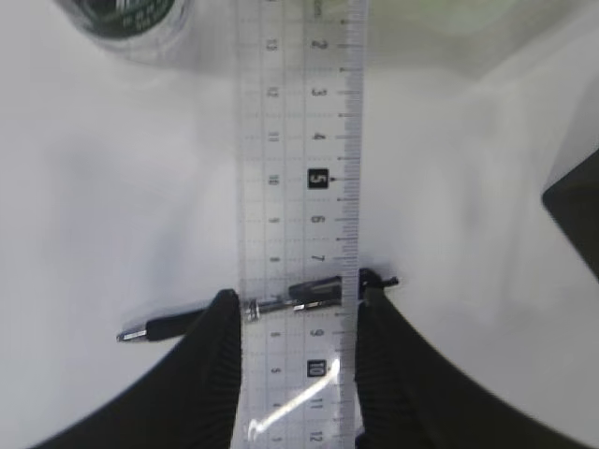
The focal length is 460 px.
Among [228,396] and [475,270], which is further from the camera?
[475,270]

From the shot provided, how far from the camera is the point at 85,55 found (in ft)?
0.823

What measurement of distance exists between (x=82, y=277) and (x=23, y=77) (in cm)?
11.2

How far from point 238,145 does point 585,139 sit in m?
0.191

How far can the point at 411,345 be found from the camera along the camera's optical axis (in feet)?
0.290

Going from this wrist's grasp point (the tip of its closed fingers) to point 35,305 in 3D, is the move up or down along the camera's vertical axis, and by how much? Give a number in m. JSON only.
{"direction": "down", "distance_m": 0.026}

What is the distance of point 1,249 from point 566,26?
331mm

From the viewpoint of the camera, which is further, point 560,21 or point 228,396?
point 560,21

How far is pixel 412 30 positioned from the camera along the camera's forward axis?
25.6 cm

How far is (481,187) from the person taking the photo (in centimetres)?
25.3

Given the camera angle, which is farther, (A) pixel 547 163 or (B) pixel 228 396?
(A) pixel 547 163

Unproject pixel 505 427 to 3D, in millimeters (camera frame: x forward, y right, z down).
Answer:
(63, 28, 30)

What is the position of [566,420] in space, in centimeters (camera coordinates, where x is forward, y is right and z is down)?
(24.7, 14.2, 11.4)

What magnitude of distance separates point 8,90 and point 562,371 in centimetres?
33.4

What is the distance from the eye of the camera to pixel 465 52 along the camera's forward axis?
0.256 meters

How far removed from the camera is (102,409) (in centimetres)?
7.0

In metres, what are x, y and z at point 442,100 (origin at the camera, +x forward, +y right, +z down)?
(0.255, 0.078, -0.059)

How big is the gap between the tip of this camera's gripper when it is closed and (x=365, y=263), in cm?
13.3

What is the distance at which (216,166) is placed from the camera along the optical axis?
25.0 centimetres

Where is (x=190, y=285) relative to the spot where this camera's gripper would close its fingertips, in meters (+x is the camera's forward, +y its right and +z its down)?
(0.124, -0.058, 0.017)

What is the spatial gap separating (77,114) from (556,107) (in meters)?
0.262

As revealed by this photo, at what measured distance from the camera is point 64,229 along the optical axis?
9.68 inches

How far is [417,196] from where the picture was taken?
0.252 m

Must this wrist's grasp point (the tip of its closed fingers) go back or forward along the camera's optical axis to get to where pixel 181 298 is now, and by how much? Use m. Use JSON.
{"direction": "forward", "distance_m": 0.124}

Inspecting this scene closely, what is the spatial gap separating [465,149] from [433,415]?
0.210 m
